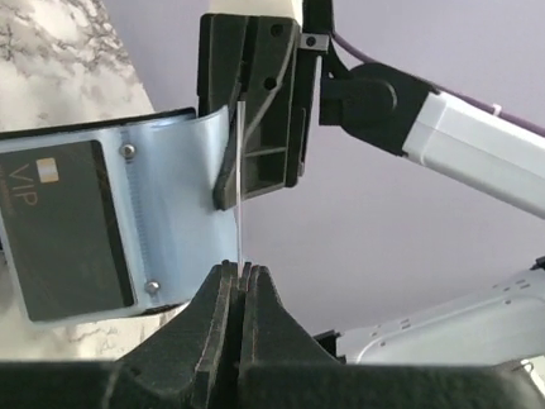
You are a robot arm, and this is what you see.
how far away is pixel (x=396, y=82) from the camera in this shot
Close to 35.3 centimetres.
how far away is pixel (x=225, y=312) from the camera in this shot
Close to 10.1 centimetres.
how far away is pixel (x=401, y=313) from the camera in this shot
Close to 77.3 centimetres.
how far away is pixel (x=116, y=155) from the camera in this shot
Close to 23.3 centimetres.
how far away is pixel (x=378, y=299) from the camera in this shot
Close to 76.6 centimetres.
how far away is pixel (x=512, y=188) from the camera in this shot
Close to 37.0 centimetres.
